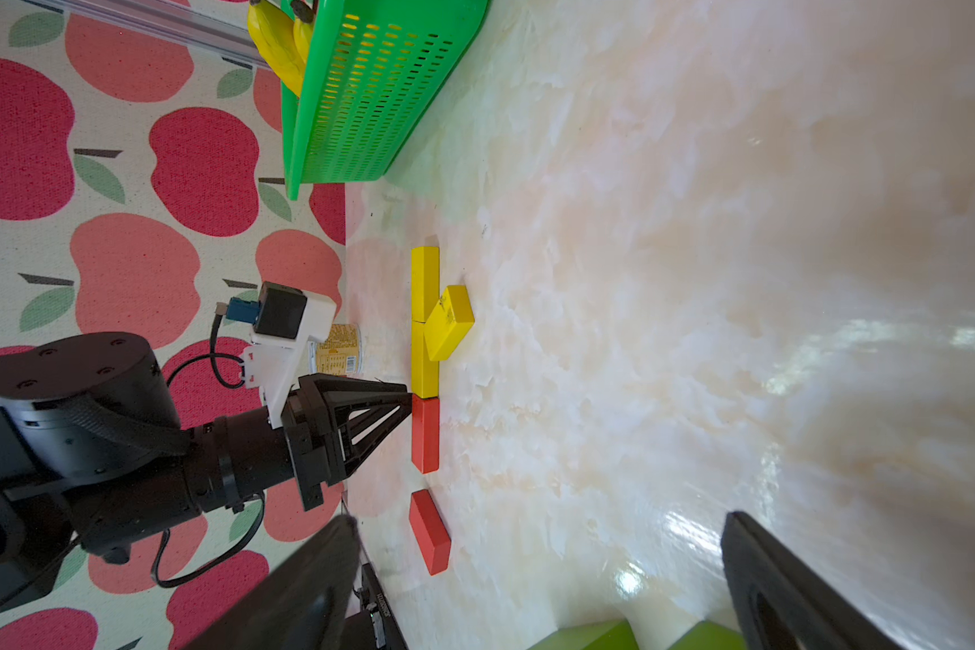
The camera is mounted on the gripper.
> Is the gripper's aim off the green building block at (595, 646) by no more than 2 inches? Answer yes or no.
no
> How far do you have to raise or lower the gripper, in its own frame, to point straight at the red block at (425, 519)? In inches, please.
down 8.0 inches
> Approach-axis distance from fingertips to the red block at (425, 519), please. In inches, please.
6.4 inches
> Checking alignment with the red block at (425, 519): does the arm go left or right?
left
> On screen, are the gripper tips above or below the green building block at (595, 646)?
above
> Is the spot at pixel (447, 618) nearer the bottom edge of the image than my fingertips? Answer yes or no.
yes
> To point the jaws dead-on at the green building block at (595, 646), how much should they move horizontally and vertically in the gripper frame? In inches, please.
right 1.0 inches, then down 3.5 inches
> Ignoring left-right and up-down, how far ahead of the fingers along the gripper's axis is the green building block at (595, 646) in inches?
0.8 inches
